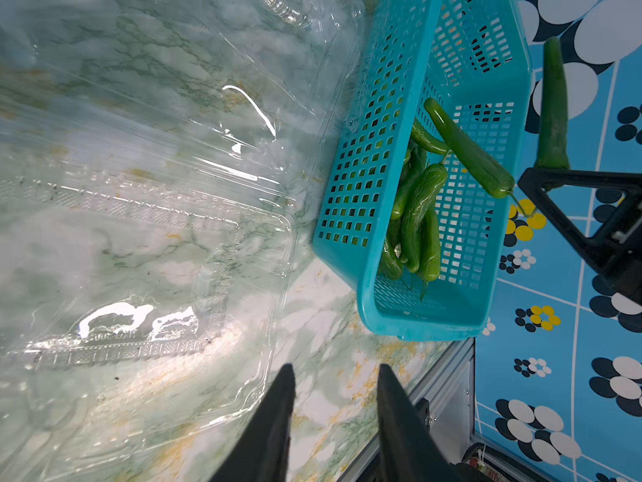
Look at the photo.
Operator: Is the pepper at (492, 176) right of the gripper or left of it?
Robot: right
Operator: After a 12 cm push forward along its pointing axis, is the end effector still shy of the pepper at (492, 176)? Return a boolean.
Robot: true
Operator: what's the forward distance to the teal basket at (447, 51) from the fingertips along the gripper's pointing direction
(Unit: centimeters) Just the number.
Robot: 36.6
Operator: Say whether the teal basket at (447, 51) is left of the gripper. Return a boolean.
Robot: false
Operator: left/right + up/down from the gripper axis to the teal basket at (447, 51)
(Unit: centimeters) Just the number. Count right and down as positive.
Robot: [15.9, -12.1]
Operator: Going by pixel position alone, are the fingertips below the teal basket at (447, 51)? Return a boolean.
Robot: true
